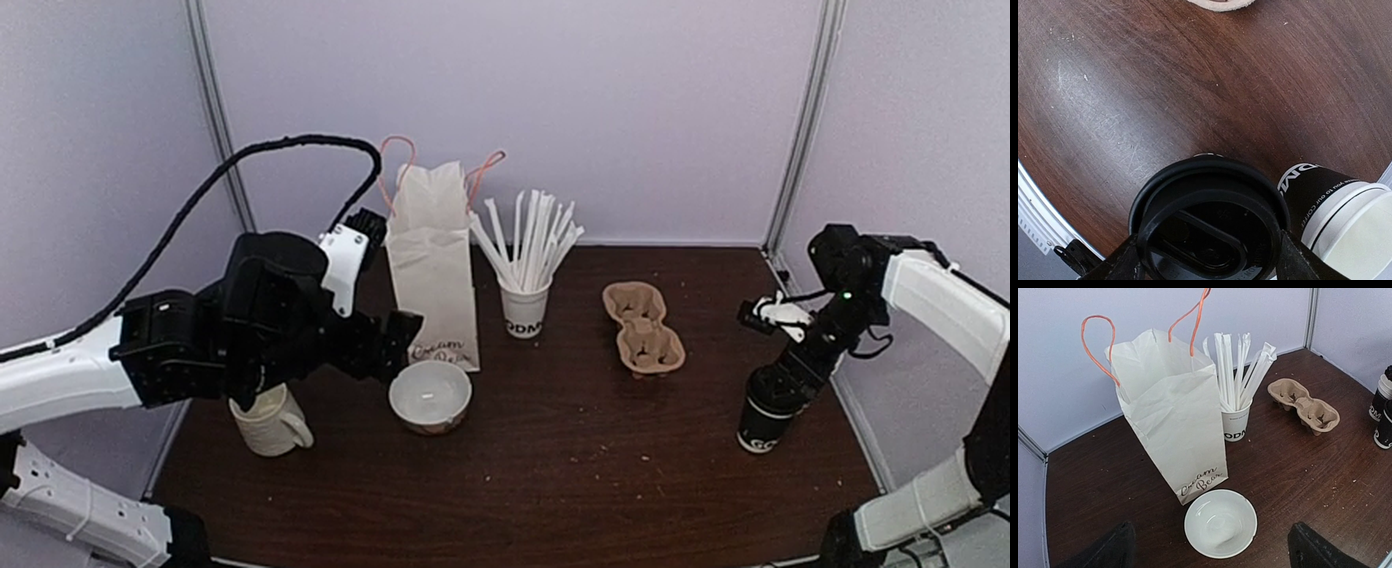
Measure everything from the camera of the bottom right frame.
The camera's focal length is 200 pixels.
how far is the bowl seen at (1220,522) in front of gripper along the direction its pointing Roughly 17.6 cm
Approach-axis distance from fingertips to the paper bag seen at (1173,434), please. Roughly 15.9 cm
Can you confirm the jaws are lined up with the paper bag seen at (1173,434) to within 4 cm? No
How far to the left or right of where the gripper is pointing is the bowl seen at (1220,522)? Right by 1.6 cm
